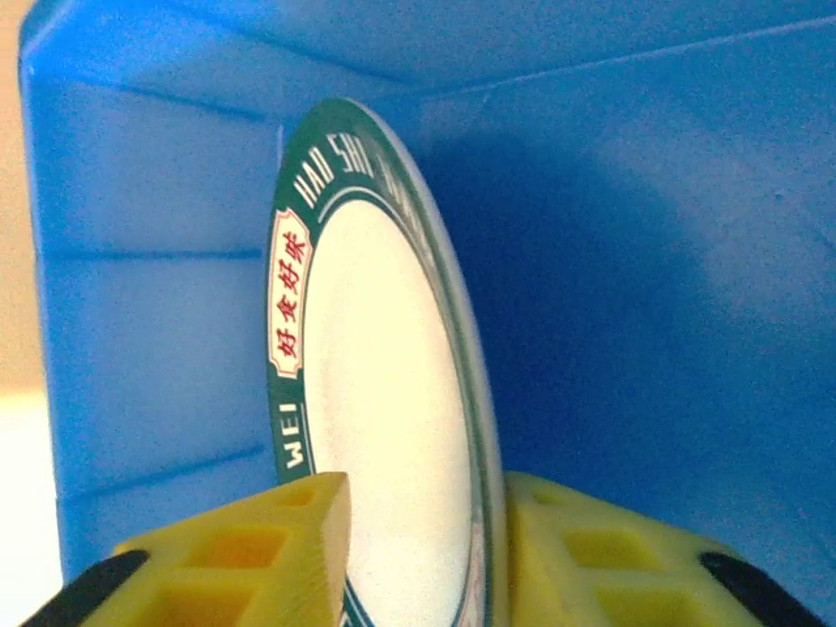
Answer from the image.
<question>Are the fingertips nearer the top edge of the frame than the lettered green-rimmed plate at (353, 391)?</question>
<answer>No.</answer>
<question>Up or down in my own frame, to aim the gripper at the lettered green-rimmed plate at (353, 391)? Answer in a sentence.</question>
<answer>In the gripper's frame, the vertical direction toward the lettered green-rimmed plate at (353, 391) is down.</answer>
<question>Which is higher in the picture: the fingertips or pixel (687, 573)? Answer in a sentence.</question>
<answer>The fingertips are higher in the picture.</answer>
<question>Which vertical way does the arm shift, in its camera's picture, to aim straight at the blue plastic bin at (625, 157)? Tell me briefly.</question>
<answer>Looks like up.</answer>
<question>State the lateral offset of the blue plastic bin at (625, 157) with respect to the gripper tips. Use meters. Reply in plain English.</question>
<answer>0.047 m right to line up with the blue plastic bin at (625, 157).</answer>
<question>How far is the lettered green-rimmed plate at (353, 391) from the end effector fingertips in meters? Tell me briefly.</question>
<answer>0.075 m, roughly.</answer>
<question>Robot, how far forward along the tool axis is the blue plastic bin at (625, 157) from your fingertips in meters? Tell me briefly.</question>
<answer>0.053 m in the pointing direction.</answer>
